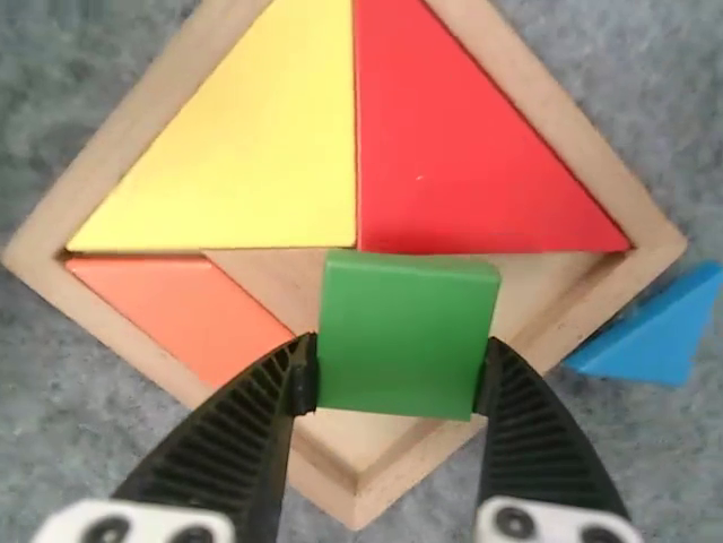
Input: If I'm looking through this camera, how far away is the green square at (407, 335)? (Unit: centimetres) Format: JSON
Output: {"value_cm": 11.0}
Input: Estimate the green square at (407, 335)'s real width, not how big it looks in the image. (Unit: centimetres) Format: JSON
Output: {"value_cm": 3.5}
